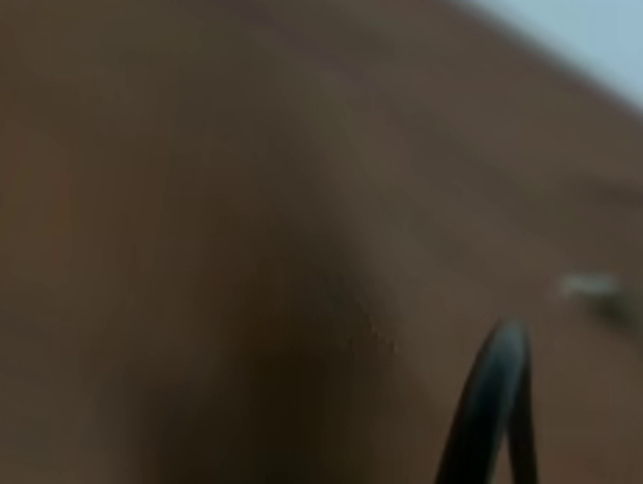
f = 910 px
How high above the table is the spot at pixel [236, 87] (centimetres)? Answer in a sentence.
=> Its height is 0.0cm.
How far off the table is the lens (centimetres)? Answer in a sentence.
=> The camera is at 40.8cm.
